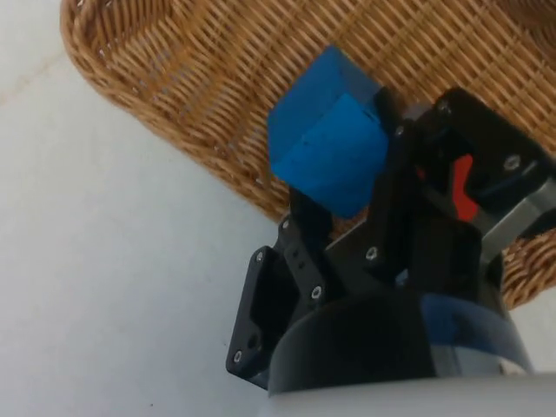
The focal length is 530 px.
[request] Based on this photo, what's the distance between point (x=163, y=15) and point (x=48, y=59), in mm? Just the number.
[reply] 86
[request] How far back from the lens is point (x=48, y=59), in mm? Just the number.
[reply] 325
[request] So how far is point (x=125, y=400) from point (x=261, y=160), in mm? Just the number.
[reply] 314
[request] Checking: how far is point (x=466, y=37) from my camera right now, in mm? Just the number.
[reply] 286
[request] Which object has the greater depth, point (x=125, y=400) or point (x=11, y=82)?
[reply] point (x=125, y=400)
